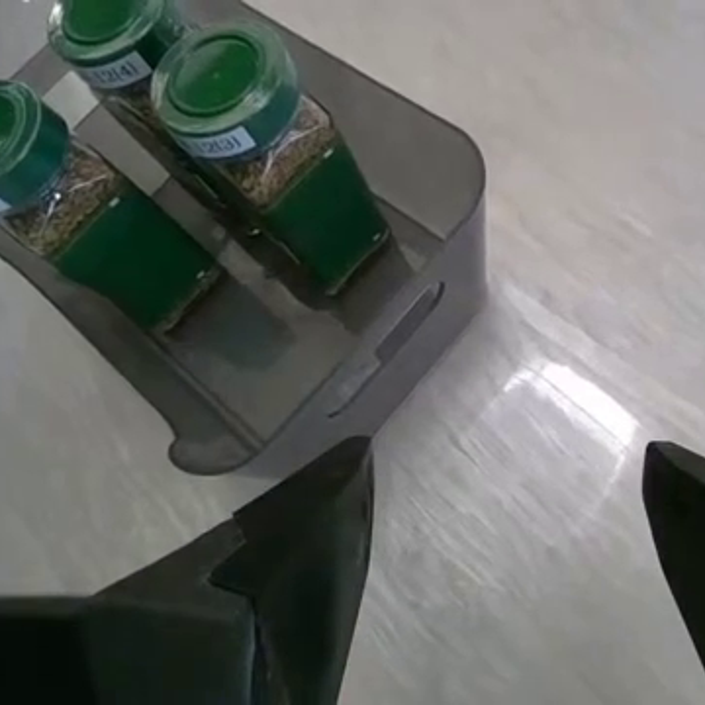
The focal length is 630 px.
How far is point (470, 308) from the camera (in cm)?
26.5
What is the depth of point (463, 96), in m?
0.32
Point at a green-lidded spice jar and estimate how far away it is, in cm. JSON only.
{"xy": [6, 163], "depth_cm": 20.0}
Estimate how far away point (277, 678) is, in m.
0.06
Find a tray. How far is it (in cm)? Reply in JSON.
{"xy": [281, 373], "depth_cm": 28.6}
